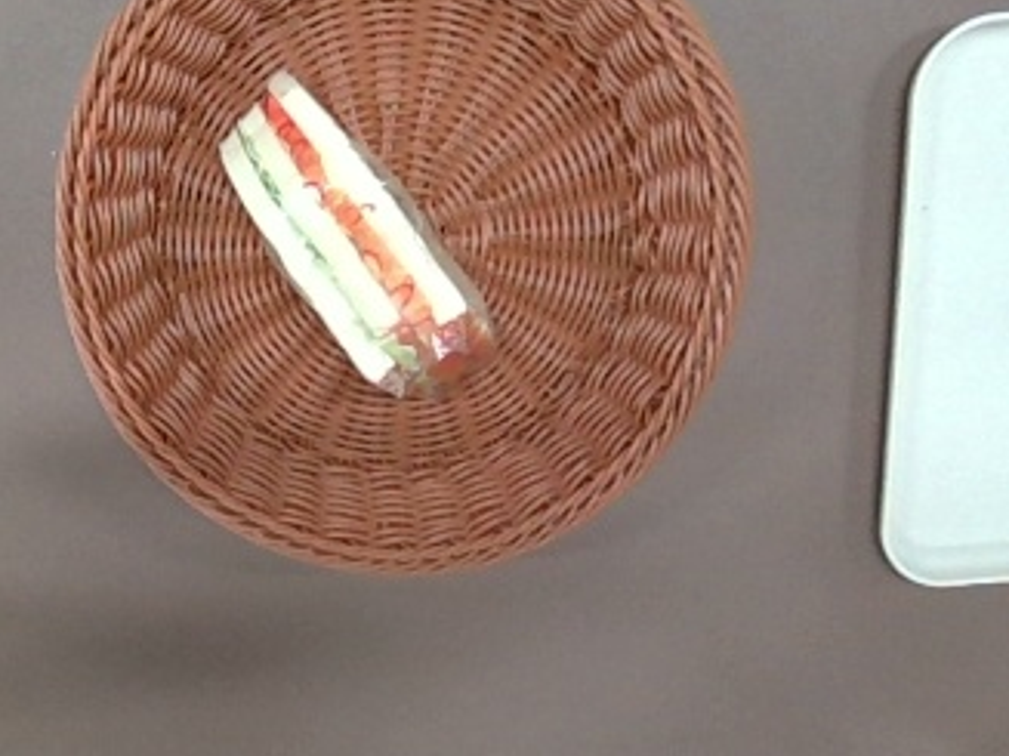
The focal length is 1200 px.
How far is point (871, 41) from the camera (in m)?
0.523
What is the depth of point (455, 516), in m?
0.562
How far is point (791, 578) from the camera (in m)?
0.609
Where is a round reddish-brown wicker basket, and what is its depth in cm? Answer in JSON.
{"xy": [587, 195], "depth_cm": 53.3}
